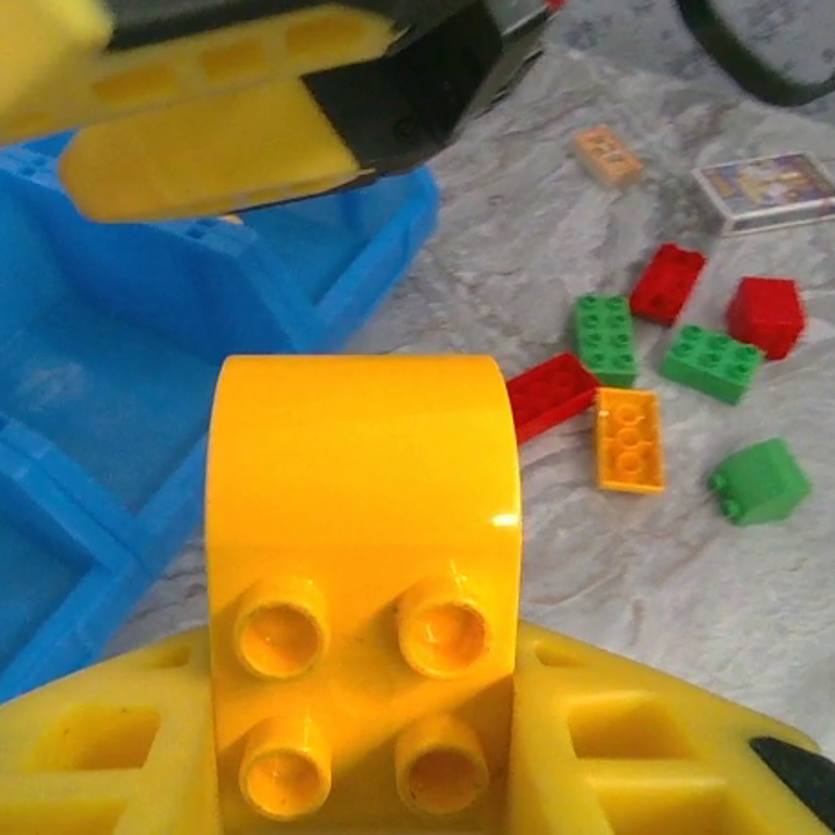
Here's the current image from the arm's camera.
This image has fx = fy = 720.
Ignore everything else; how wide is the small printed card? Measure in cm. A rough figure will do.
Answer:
9
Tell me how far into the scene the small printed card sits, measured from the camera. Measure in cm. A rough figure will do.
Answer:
52
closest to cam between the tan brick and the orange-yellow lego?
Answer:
orange-yellow lego
